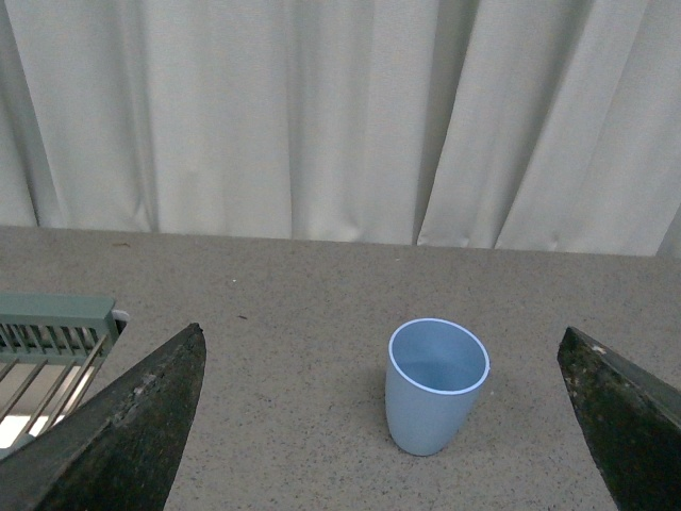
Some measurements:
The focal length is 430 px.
The depth at the grey-green slatted rack near (48, 346) is 0.491 metres.
The depth at point (424, 32) is 0.501 metres.
The depth at point (434, 265) is 0.624 metres.
The depth at point (302, 157) is 0.600 metres.
The depth at point (132, 260) is 0.594 metres.
The depth at point (273, 69) is 0.526 metres.
The direct distance between the grey-green slatted rack near (48, 346) and point (132, 260) works out to 0.152 metres.
From where the picture was taken, point (451, 26) is about 0.511 metres away.
